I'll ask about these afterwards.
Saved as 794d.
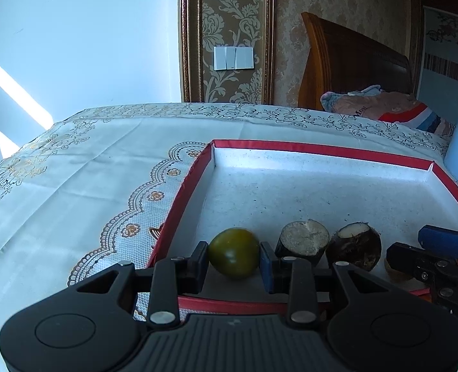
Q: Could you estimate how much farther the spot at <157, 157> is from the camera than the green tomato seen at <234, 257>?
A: About 0.180 metres
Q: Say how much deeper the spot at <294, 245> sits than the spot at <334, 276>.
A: About 0.062 metres
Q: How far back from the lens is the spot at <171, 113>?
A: About 0.491 metres
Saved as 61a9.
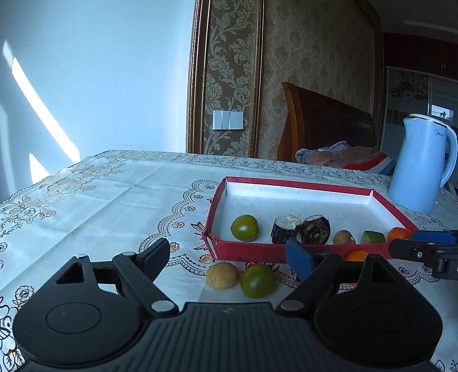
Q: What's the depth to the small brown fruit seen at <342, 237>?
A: About 0.248 metres
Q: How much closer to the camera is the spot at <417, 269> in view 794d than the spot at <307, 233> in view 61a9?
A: 0.149 metres
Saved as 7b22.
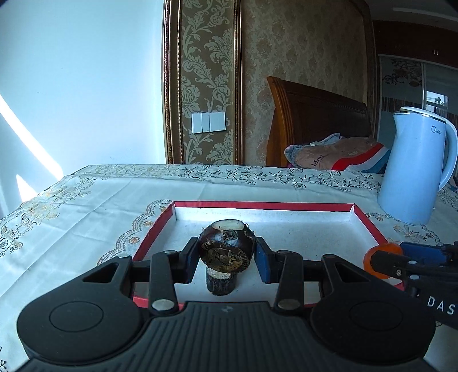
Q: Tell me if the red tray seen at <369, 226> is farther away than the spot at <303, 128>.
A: Nope
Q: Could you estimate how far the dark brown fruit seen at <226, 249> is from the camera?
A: About 0.131 metres
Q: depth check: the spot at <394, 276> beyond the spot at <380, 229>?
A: Nope
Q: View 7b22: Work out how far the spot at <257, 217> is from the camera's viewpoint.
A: About 0.343 metres
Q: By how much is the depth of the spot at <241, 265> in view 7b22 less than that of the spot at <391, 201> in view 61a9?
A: 0.301 metres
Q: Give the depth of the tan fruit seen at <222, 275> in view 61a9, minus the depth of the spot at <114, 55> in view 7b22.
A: -0.455 metres
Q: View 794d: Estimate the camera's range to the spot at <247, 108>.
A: About 0.517 metres
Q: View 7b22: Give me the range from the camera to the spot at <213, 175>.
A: About 0.559 metres
